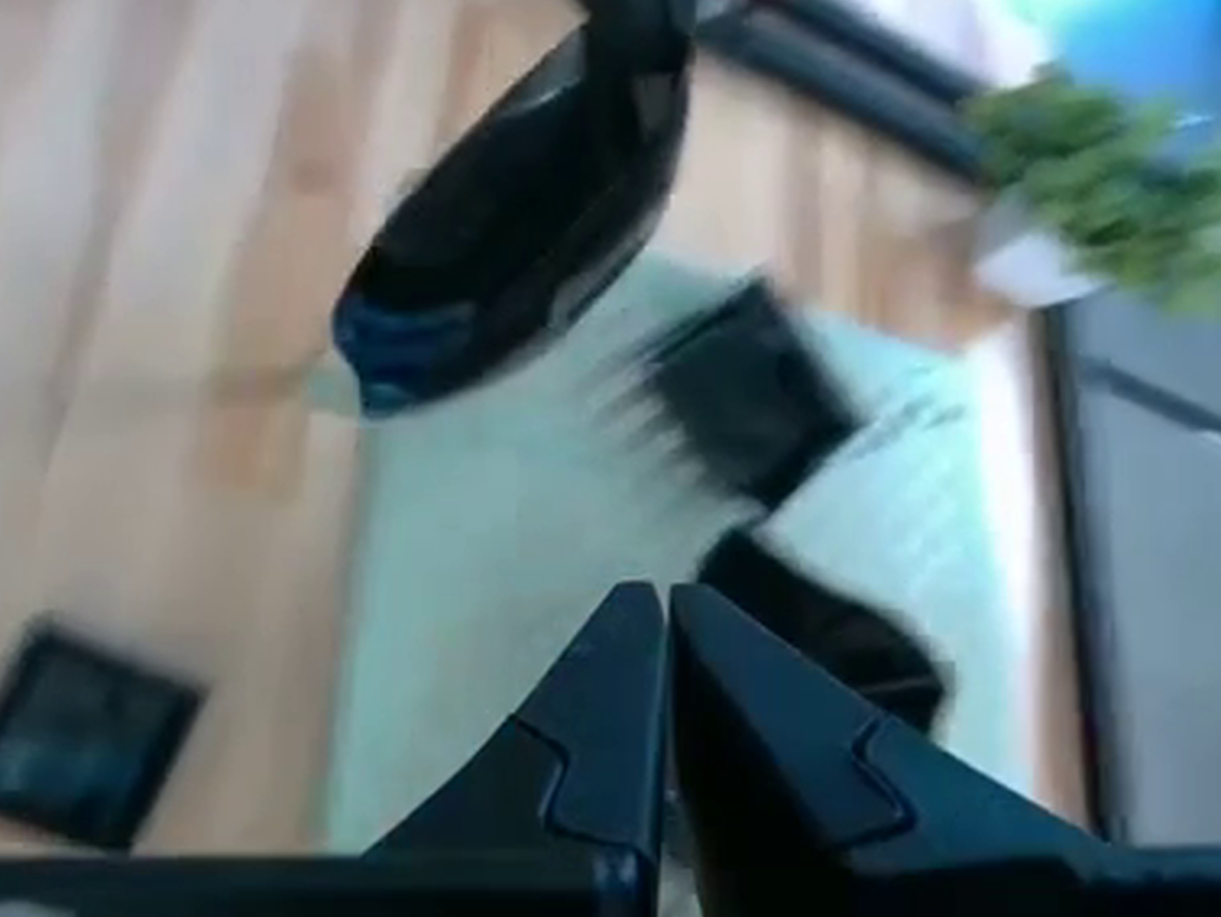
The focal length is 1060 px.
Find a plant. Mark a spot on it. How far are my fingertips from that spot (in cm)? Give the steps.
Where the fingertips would meet: pixel (688, 644), depth: about 10.9 cm
Plant: pixel (1144, 192), depth: about 57.0 cm
Forward = object depth - fingertip depth = 57.0 - 10.9 = 46.1 cm
Right of the fingertips: about 29.2 cm
Down from the fingertips: about -16.5 cm
Distance = sqrt(forward^2 + right^2 + down^2) = sqrt(46.1^2 + 29.2^2 + (-16.5)^2) = 57.0 cm
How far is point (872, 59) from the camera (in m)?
0.671
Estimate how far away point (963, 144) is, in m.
0.682
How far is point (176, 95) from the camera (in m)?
0.440
